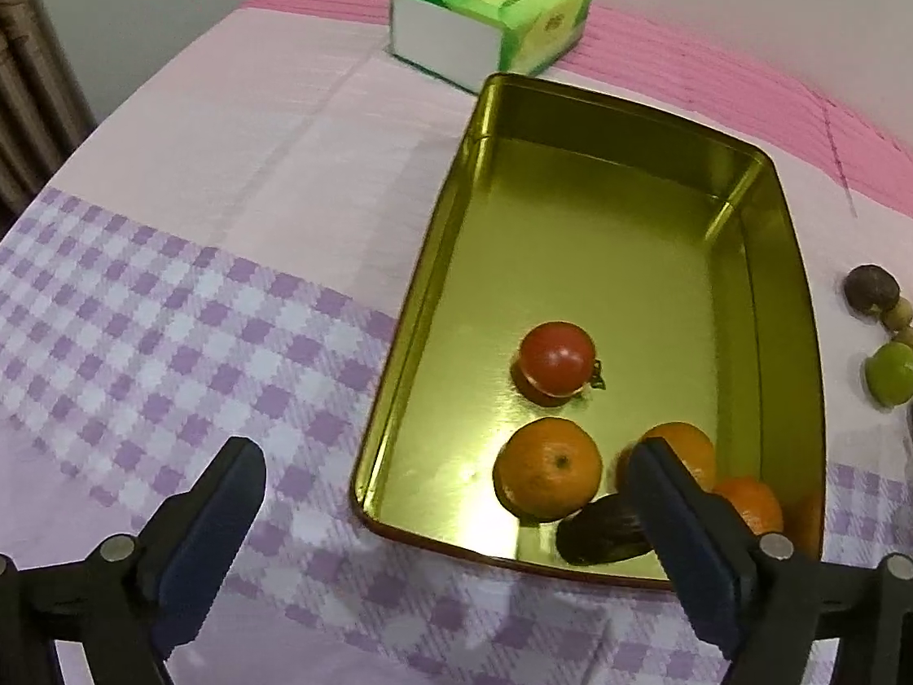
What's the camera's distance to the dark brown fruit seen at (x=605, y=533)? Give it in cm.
15.7

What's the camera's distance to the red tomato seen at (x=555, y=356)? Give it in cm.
19.5

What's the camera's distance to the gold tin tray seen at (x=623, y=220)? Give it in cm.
26.6

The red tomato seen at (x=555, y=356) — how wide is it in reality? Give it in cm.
3.3

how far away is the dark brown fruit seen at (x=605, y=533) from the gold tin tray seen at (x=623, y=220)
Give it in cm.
17.3

